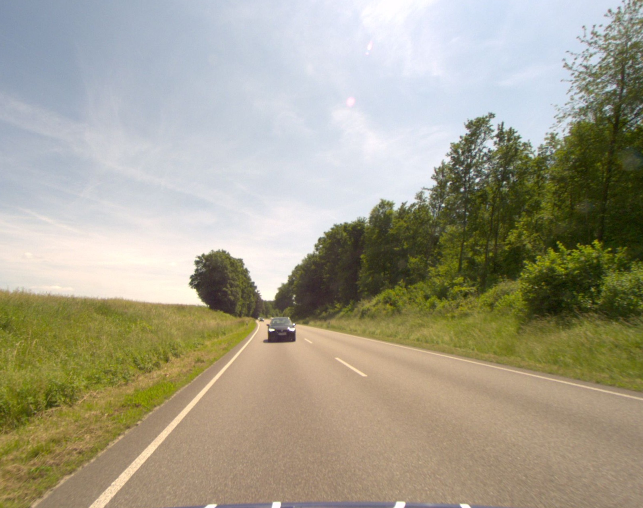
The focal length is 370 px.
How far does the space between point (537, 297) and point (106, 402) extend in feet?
58.6

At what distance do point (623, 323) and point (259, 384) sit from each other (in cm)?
1292

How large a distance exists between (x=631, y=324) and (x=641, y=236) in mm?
10086

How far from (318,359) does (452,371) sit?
5044mm

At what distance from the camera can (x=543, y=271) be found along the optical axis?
17.7m

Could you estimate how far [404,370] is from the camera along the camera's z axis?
10.7 metres

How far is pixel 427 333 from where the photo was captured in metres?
24.0

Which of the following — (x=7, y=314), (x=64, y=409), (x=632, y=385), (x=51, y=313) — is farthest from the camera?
(x=51, y=313)

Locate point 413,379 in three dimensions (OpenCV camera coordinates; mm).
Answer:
(2314, 3226, 9369)

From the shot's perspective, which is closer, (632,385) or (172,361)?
(632,385)

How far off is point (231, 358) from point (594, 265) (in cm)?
1533

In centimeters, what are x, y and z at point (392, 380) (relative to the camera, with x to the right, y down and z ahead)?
(175, 317, 905)

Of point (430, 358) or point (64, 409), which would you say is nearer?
point (64, 409)

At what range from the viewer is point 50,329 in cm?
1239

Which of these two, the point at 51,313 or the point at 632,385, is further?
the point at 51,313

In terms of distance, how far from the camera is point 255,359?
13874 mm

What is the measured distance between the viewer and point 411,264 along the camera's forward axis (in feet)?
198

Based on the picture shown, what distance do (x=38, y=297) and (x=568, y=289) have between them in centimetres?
2389

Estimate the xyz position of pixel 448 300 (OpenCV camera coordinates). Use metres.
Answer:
(9.72, 3.77, 30.00)

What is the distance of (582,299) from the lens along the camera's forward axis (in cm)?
1552

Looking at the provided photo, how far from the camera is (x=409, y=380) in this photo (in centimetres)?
908

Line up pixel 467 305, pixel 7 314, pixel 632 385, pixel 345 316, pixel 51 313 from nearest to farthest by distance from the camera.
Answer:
pixel 632 385
pixel 7 314
pixel 51 313
pixel 467 305
pixel 345 316

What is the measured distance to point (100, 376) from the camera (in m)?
7.84
